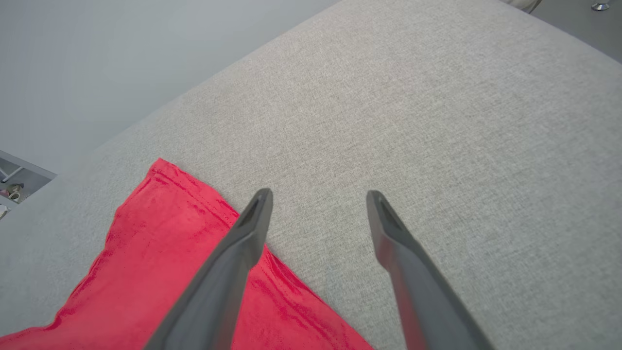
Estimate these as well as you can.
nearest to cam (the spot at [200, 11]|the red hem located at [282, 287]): red hem located at [282, 287]
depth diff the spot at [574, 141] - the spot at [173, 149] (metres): -0.147
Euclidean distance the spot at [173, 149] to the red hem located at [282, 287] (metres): 0.228
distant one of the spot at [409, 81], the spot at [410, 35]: spot at [410, 35]
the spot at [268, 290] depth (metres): 0.168
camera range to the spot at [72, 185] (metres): 0.364
